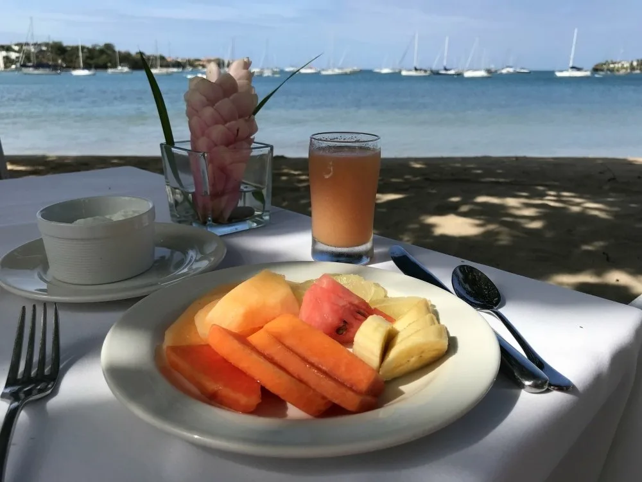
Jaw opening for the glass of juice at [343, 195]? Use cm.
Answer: Around 5.9 cm
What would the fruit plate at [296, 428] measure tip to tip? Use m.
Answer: Around 0.217 m
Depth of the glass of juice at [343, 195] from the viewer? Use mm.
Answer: Around 672 mm
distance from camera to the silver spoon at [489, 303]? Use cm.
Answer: Around 55.8 cm
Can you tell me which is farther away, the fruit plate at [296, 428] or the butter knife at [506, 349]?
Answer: The butter knife
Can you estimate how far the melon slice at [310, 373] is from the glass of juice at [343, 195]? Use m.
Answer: Around 0.274 m
